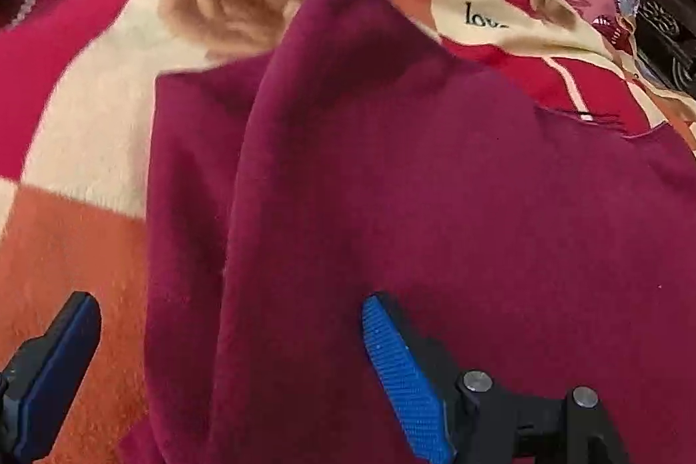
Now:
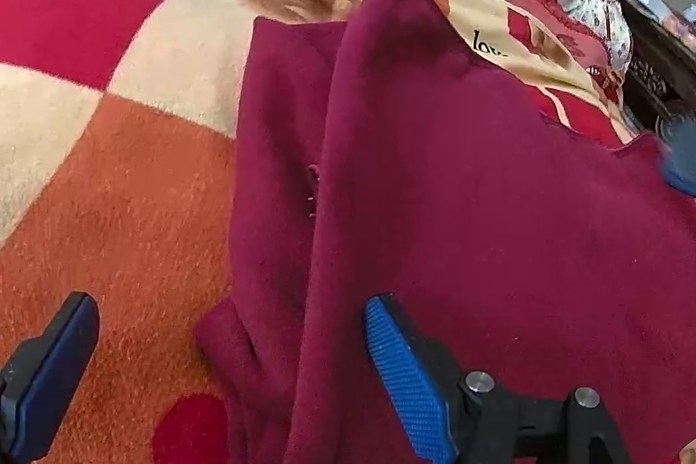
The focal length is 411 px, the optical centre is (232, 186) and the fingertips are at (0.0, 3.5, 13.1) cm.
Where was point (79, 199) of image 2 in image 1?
[2, 312]
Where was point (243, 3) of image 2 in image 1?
[176, 34]
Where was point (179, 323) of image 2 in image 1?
[108, 435]
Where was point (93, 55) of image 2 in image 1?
[10, 137]
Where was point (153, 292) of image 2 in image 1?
[80, 406]
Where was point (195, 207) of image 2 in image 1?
[115, 310]
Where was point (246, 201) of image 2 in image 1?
[157, 299]
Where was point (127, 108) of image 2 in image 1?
[41, 200]
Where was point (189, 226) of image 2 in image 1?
[110, 333]
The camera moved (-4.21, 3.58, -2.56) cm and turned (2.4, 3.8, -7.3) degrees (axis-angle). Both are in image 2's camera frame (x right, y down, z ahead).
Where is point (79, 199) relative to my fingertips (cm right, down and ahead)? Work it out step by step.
Match in image 1: (2, 312)
Lens distortion: too large to triangulate
Depth ≈ 15.0 cm
Right of the camera ≈ -5.9 cm
Down from the camera ≈ 0.5 cm
From the fingertips = (right, down, depth) - fingertips = (-5.9, 0.5, 15.0) - (0.0, 3.5, 13.1) = (-5.9, -3.0, 1.9) cm
Between the fingers? no
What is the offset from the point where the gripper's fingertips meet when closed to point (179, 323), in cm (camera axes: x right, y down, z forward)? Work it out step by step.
Match in image 1: (108, 435)
Lens distortion: too large to triangulate
Depth ≈ 13.6 cm
Right of the camera ≈ -1.8 cm
Down from the camera ≈ 4.7 cm
From the fingertips = (right, down, depth) - fingertips = (-1.8, 4.7, 13.6) - (0.0, 3.5, 13.1) = (-1.8, 1.2, 0.5) cm
Between the fingers? maybe
